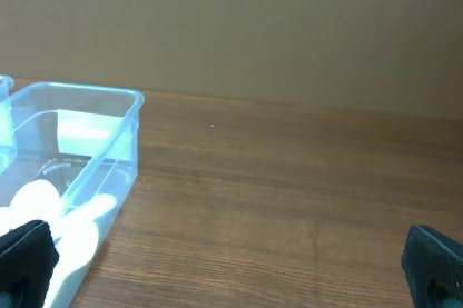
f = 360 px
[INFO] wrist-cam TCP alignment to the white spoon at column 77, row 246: Left: 12.9 cm, then down: 16.2 cm
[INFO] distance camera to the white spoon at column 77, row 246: 30.4 cm
